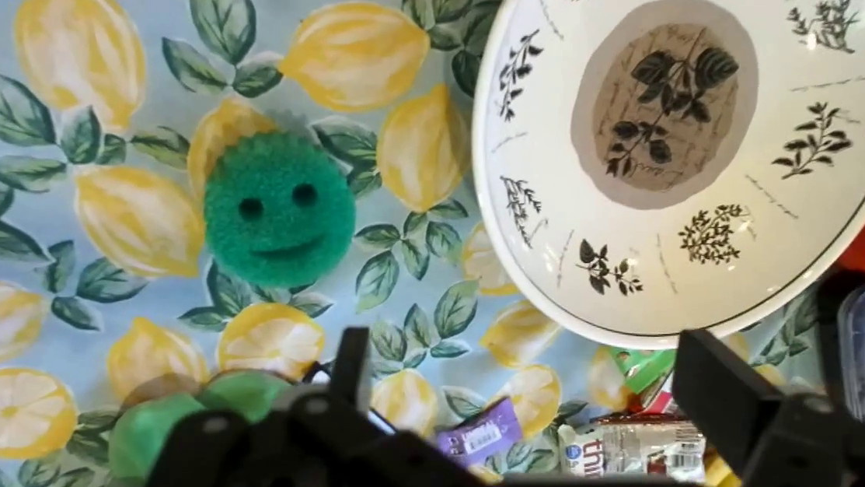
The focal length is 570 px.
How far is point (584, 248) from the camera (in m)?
0.441
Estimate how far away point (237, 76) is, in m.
0.360
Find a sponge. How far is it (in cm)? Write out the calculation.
Position in the image: (279, 209)
Edge pixels: (206, 174), (348, 245)
Span in the image = sqrt((348 - 206)^2 + (245 - 174)^2) = 159 px
Actual span ≈ 9.6 cm
Depth = focal length * actual span / span in the image = 570 * 9.6 / 159 = 34.4 cm
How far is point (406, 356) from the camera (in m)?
0.460
